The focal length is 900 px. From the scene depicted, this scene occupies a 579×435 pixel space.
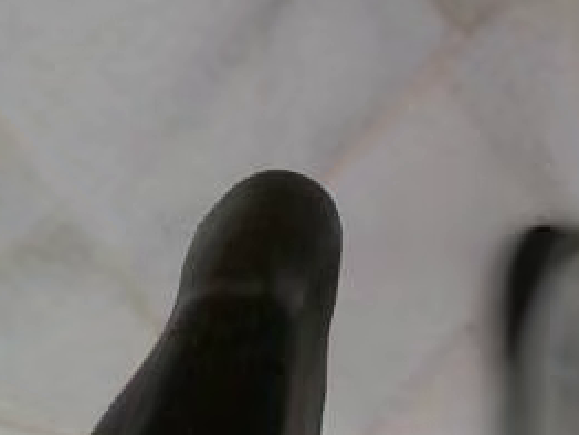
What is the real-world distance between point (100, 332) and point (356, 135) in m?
0.223

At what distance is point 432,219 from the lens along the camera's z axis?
24.23 inches

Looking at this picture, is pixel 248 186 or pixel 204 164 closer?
pixel 248 186

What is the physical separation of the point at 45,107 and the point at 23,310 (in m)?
0.141

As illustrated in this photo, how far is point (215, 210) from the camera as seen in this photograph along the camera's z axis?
0.098 m

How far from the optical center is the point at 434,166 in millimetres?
614

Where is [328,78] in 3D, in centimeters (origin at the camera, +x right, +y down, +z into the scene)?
(2.6, -9.5, 62.1)

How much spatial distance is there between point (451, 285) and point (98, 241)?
0.245 meters

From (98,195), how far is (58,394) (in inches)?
5.53

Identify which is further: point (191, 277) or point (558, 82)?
point (558, 82)

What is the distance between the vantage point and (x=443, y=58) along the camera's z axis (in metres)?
0.611

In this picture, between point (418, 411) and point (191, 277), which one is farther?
point (418, 411)

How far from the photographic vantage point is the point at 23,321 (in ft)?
2.140

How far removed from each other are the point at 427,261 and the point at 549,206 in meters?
0.092

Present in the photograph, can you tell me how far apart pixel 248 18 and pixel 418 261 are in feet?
0.668

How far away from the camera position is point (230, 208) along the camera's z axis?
3.79 inches

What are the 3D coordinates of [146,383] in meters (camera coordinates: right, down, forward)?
(-0.010, 0.012, 0.069)

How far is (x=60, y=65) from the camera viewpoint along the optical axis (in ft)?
2.105

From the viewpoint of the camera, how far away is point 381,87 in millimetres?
617

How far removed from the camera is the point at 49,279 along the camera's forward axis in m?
0.649

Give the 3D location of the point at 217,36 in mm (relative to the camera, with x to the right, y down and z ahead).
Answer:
(-49, -124, 628)
